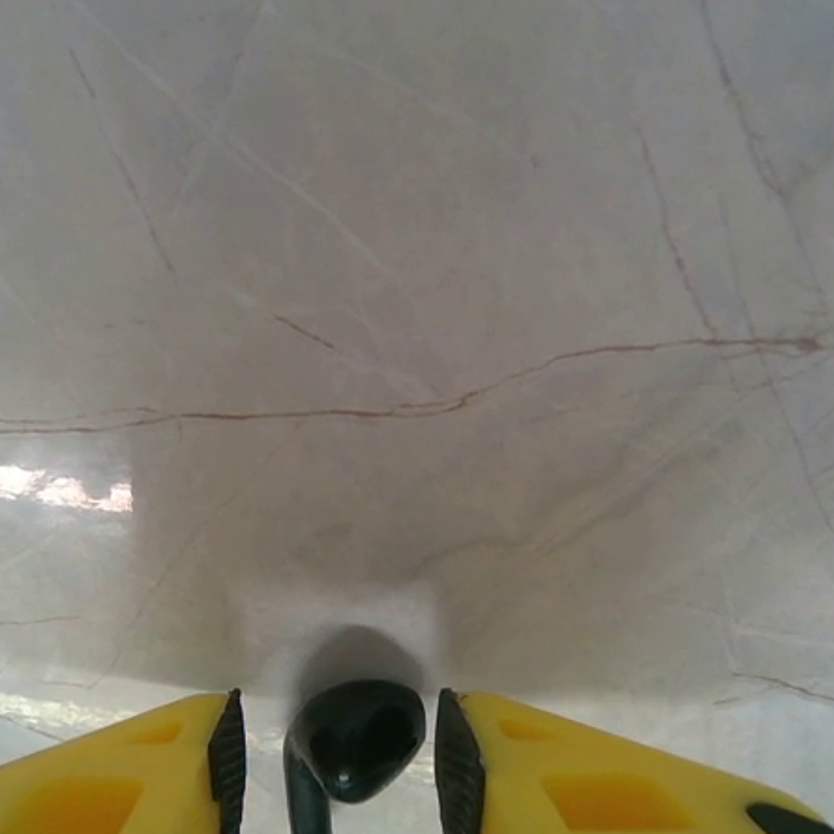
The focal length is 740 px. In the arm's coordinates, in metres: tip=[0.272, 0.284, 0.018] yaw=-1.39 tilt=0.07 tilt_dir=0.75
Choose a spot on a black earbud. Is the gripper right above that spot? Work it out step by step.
Black earbud: at (366, 735)
Going straight down, the gripper lands at: (338, 730)
Offset right in the image ≈ 0.004 m
Offset up in the image ≈ 0.001 m
Image right, in the arm's axes = (cos(yaw), sin(yaw)) = (cos(-1.39), sin(-1.39)) = (0.180, -0.984)
Image up, in the arm's axes = (-sin(yaw), cos(yaw)) = (0.984, 0.180)
Move = offset right × image right + offset up × image up = 0.004 × (0.180, -0.984) + 0.001 × (0.984, 0.180) = (0.002, -0.004) m
Target = tip + move = (0.272, 0.284) + (0.002, -0.004) = (0.274, 0.280) m
Distance to move = √(0.002² + (-0.004)²) = 0.004 m
Lined up (within 0.02 m)? 0.004 < 0.02, so yes
